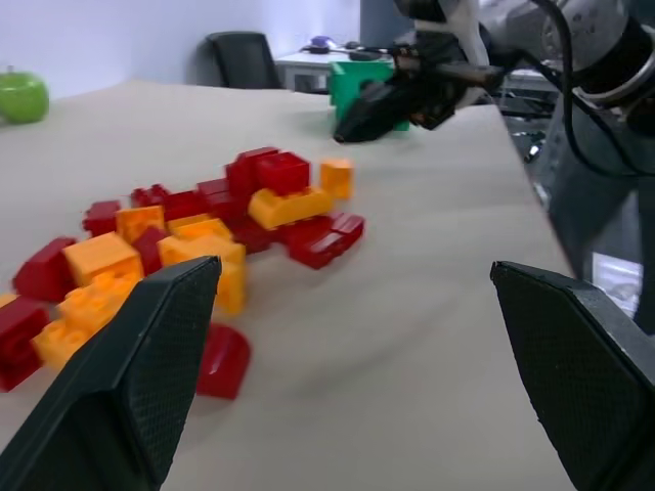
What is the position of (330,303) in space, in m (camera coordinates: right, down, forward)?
(0.002, 0.035, 0.251)

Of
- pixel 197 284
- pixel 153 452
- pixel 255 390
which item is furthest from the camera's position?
pixel 255 390

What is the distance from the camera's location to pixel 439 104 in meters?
0.296

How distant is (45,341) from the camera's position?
0.191 metres

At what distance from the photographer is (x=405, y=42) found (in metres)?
0.287

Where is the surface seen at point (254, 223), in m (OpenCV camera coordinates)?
(-0.055, -0.018, 0.304)

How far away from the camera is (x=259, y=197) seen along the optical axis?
29.6 centimetres

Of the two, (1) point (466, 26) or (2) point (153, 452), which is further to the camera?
(1) point (466, 26)

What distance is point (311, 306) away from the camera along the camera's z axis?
0.248 m

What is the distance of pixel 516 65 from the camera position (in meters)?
0.292

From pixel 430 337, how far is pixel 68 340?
0.184 meters

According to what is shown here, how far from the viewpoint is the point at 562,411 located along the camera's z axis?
7.3 centimetres

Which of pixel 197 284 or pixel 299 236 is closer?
pixel 197 284

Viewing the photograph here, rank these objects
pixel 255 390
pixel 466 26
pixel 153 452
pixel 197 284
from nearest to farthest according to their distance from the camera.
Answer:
pixel 153 452 → pixel 197 284 → pixel 255 390 → pixel 466 26

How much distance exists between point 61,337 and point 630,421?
0.219m

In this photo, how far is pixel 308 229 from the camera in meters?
0.293

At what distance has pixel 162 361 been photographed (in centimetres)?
6.7

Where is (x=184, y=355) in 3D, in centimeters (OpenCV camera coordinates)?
(-2.7, 2.1, 7.7)

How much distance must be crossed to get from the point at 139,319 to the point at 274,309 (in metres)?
0.181

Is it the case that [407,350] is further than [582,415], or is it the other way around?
[407,350]

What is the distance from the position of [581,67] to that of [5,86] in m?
0.697

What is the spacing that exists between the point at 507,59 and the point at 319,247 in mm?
192

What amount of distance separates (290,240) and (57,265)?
0.471ft
